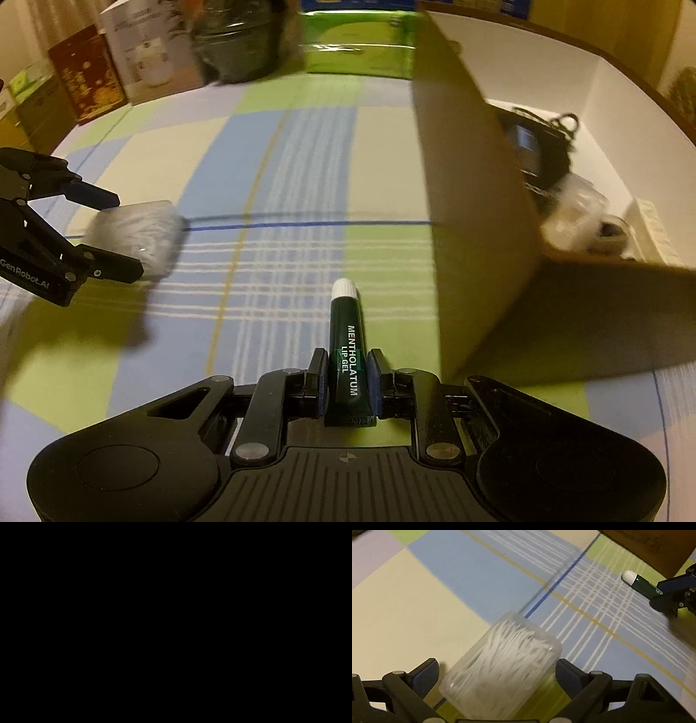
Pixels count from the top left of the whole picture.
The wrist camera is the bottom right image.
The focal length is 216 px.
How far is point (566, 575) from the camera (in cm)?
22.0
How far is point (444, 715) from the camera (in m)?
0.150
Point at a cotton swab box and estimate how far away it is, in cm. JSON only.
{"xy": [502, 665], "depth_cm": 15.0}
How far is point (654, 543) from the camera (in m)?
0.204
